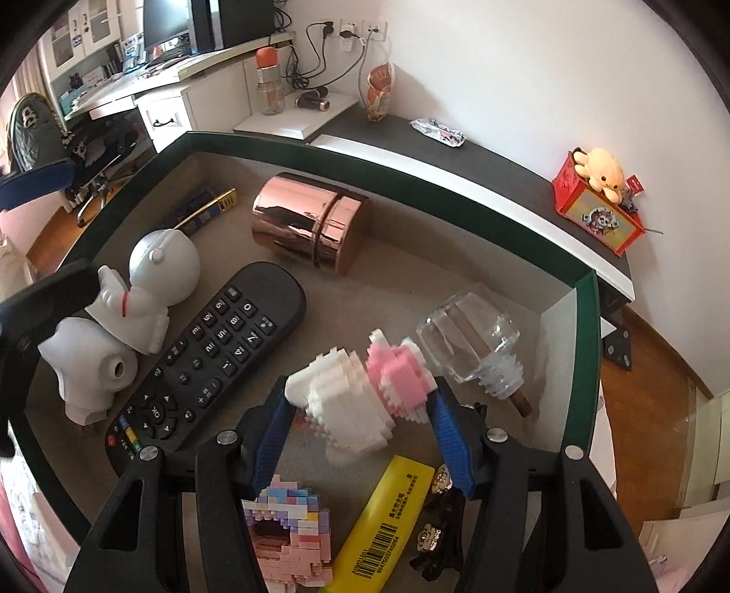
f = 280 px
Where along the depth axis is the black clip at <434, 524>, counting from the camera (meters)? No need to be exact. 0.10
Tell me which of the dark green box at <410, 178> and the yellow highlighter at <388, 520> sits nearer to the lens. yellow highlighter
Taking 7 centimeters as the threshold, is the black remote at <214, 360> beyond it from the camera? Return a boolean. True
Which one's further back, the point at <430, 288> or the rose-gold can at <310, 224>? point at <430, 288>
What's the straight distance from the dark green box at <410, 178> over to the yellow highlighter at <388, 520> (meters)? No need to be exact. 0.16
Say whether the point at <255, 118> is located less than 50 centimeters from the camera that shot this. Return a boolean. False
